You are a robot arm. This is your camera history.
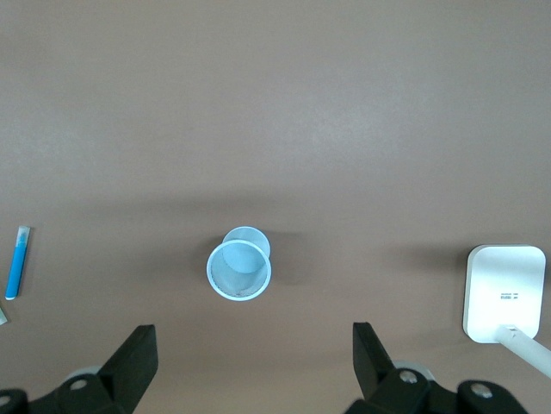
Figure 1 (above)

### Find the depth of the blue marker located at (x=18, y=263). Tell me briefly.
Looks like 56.2 centimetres.

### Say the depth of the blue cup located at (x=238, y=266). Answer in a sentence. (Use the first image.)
That's 56.0 centimetres.

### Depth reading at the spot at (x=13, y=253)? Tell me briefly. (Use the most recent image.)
Somewhere near 56.6 centimetres.

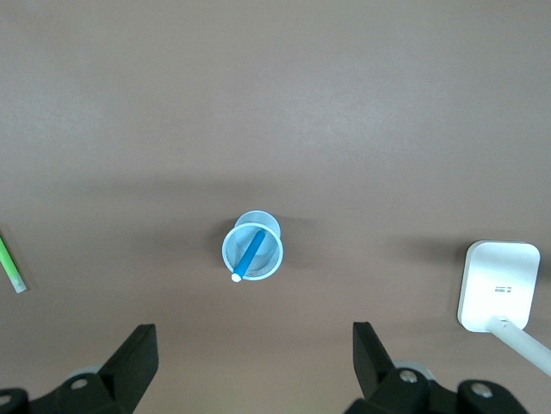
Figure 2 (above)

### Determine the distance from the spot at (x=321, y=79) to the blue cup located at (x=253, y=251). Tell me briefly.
Close to 29.6 centimetres.

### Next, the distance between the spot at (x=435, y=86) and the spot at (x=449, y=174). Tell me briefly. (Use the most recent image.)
Estimated: 14.7 centimetres.

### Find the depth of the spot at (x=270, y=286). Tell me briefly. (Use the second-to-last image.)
Somewhere near 57.0 centimetres.

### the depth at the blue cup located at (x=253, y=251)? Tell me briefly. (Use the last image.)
Looks like 51.8 centimetres.

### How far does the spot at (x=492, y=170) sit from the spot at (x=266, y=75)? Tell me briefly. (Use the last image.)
Somewhere around 41.1 centimetres.

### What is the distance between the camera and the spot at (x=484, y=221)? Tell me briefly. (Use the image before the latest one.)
Roughly 54.5 centimetres from the viewpoint.

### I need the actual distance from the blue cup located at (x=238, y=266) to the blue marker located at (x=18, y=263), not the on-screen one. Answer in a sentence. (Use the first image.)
The distance is about 37.5 centimetres.

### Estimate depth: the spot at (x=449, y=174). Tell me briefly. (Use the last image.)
Around 56.2 centimetres.

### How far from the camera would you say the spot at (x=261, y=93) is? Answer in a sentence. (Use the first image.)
That's 52.1 centimetres.

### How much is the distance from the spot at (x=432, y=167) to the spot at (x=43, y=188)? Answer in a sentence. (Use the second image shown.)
I'd say 67.5 centimetres.

